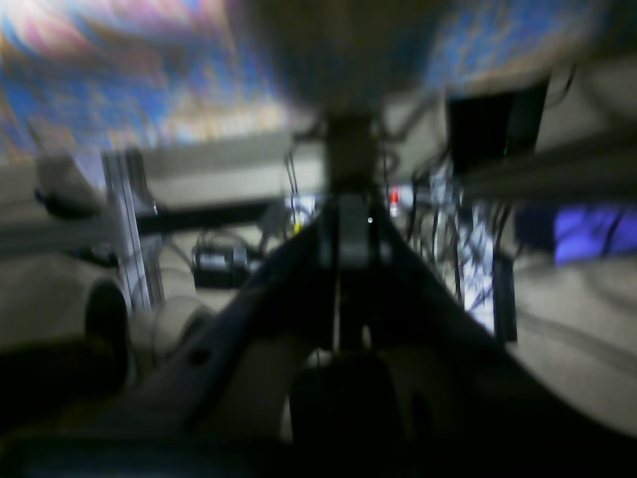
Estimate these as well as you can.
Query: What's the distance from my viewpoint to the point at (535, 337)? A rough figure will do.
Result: about 77 centimeters
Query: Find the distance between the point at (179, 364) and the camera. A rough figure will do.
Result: about 6 centimeters
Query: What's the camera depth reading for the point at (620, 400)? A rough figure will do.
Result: about 74 centimeters
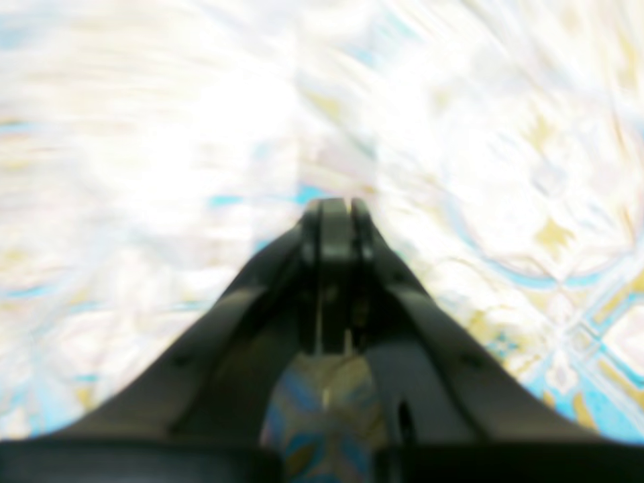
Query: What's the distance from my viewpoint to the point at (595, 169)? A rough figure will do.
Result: about 15 centimeters
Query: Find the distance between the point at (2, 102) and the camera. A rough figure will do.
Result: about 18 centimeters
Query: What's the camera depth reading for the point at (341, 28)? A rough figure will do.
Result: about 16 centimeters
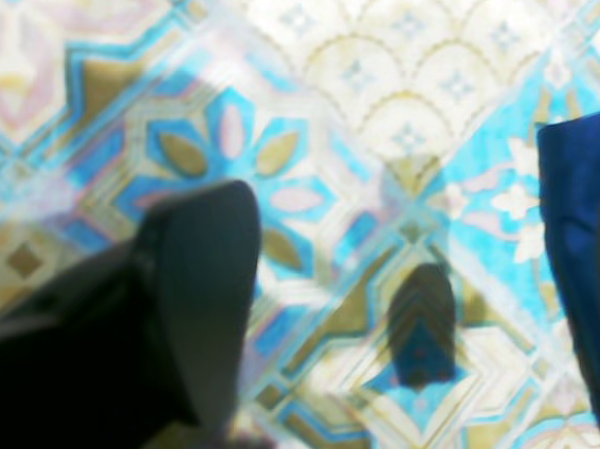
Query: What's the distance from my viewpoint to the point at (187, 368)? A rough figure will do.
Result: about 9 centimeters
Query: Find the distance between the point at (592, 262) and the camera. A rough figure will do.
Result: about 20 centimeters
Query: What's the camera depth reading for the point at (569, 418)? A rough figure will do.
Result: about 21 centimeters
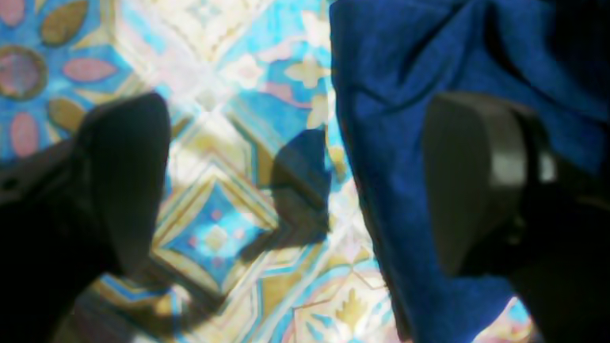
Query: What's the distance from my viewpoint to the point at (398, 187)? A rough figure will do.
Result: about 19 centimeters
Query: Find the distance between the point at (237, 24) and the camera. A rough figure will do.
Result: about 17 centimeters
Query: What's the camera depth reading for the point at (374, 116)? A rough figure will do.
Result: about 18 centimeters
